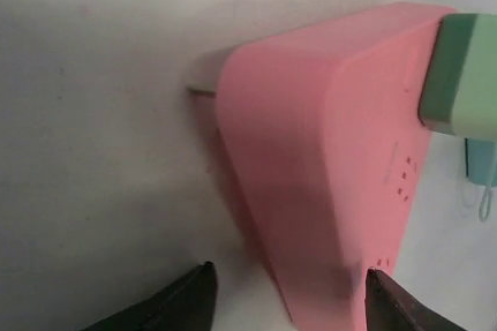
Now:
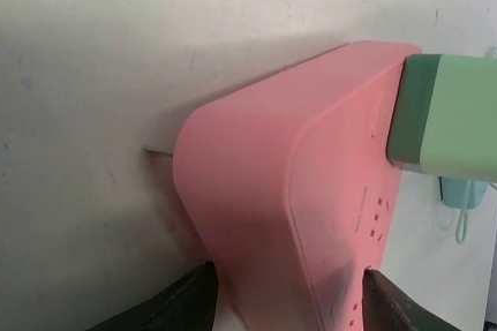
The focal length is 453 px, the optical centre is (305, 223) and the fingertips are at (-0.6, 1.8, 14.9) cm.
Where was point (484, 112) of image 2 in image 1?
out of view
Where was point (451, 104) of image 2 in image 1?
[486, 62]
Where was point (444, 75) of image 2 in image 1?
[481, 33]
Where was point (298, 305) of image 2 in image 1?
[325, 249]
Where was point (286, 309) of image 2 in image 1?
[313, 255]
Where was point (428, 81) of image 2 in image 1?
[464, 39]
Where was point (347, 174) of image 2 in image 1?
[380, 123]
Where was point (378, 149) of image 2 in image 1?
[410, 106]
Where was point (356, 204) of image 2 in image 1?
[387, 157]
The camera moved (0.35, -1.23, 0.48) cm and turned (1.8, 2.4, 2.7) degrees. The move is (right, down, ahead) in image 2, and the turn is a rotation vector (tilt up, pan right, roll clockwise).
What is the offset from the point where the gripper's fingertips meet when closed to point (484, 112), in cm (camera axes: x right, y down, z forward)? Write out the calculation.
Match in image 1: out of view, so can't triangulate
Depth by eye ≈ 15.3 cm
Right of the camera = (x - centre x) · depth / focal length = (484 - 305) · 15.3 / 453 = 6.0 cm
Down from the camera = (y - centre y) · depth / focal length = (112 - 223) · 15.3 / 453 = -3.7 cm
From the fingertips = (right, down, depth) - fingertips = (6.0, -3.7, 15.3) - (-0.6, 1.8, 14.9) = (6.6, -5.5, 0.4) cm
Between the fingers? no
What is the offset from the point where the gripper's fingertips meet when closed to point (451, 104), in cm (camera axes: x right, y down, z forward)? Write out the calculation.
Match in image 1: (486, 62)
Lens distortion: small
Without the rotation = (486, 62) rotated by (-1.8, -2.4, -2.7) degrees = (455, 73)
Shift in y = 73 - 104 = -31 px
Pixels from centre = 73 - 223 = -150 px
Depth = (focal length · move down - pixels from centre · move ahead) / shift = (453 · (-1.23) - (-150) · 0.48) / (-31) = (-557.19 - (-72)) / (-31) = -485.19 / (-31) = 15.7 cm
Right of the camera = (x - centre x) · depth / focal length = (451 - 305) · 15.7 / 453 = 5.1 cm
Down from the camera = (y - centre y) · depth / focal length = (104 - 223) · 15.7 / 453 = -4.1 cm
From the fingertips = (right, down, depth) - fingertips = (5.1, -4.1, 15.7) - (-0.6, 1.8, 14.9) = (5.7, -5.9, 0.8) cm
Between the fingers? no
